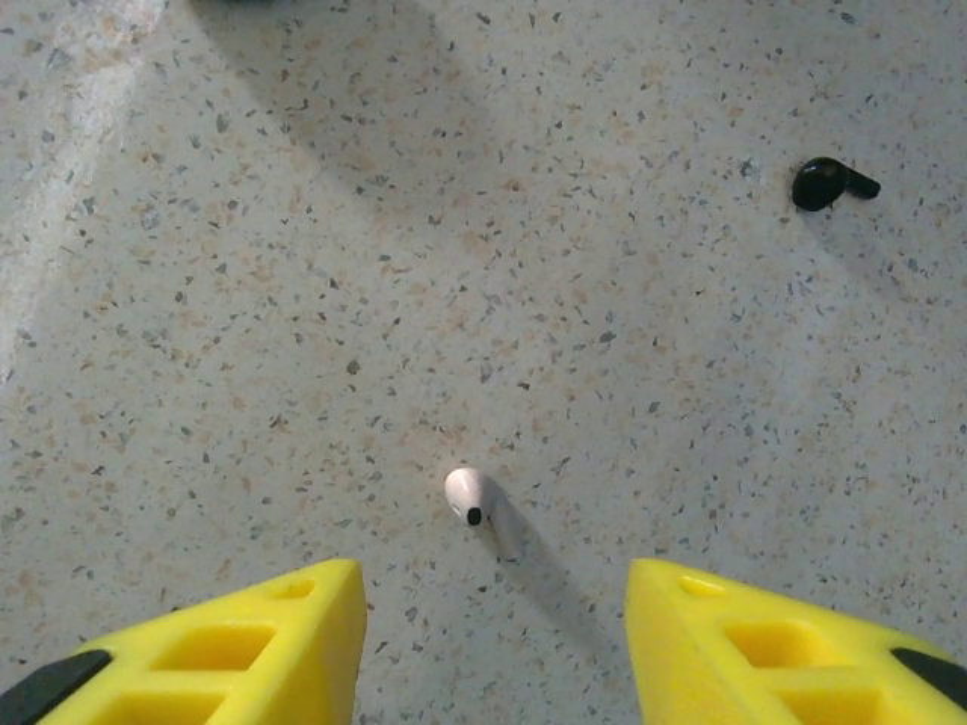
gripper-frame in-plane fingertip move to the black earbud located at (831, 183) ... 10.6 centimetres right, 4.3 centimetres up
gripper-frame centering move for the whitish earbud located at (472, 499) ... 0.5 centimetres left, 2.5 centimetres down
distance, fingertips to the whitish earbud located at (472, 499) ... 5.9 centimetres
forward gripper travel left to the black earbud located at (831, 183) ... 12.3 centimetres
